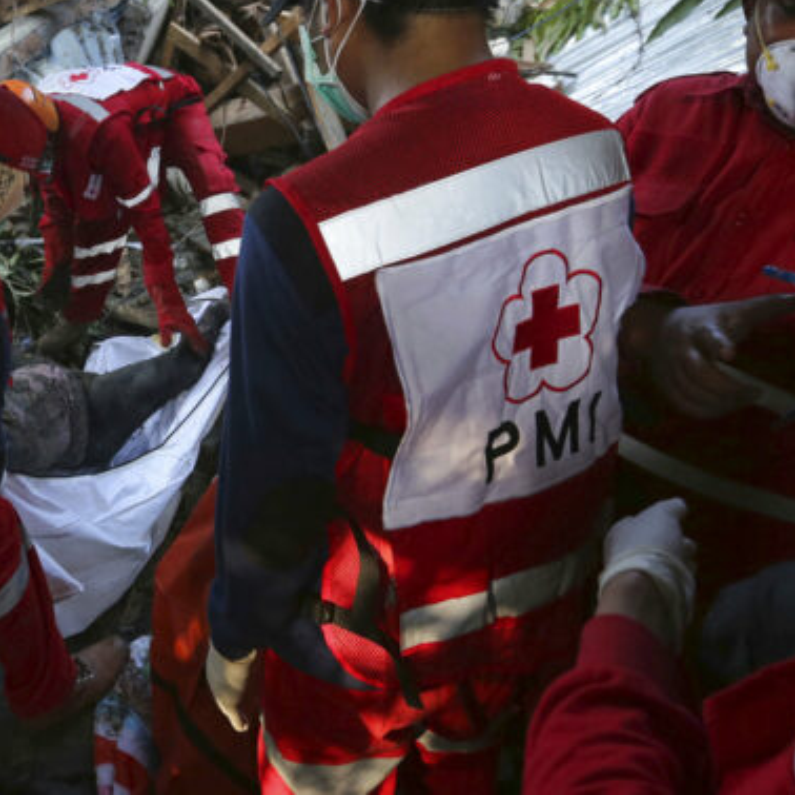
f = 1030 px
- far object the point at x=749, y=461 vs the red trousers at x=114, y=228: The red trousers at x=114, y=228
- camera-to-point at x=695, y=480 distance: 1.3 m
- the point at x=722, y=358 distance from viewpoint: 1.1 m
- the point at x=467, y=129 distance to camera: 1.0 m
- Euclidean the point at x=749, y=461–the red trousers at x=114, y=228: 1.8 m
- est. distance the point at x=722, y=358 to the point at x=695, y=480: 0.2 m
